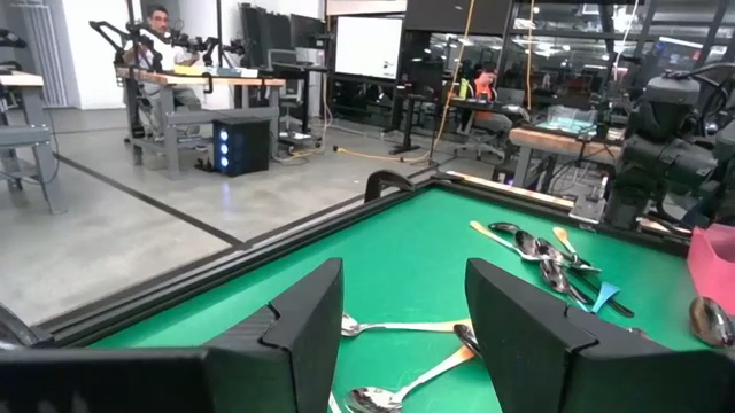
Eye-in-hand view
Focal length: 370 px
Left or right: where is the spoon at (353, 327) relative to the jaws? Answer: left
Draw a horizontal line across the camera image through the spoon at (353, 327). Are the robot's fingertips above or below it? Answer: above
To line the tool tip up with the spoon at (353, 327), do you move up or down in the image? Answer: down
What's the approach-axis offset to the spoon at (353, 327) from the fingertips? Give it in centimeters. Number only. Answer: 19.1
